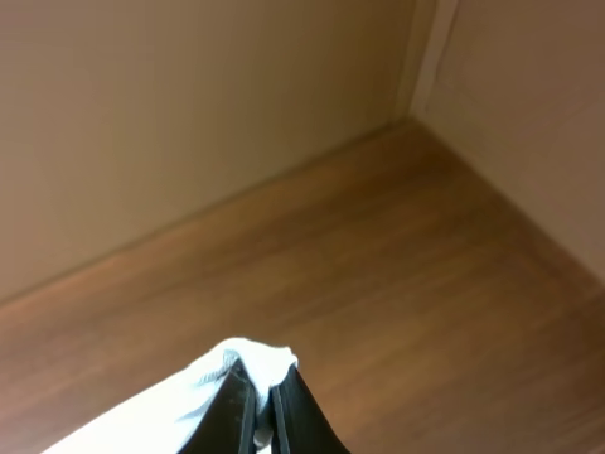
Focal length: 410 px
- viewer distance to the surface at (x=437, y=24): 59.7 cm
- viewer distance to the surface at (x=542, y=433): 44.1 cm
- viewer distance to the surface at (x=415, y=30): 59.8 cm
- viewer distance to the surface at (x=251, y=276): 57.8 cm
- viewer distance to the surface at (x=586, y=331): 49.7 cm
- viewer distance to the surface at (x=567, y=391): 46.2 cm
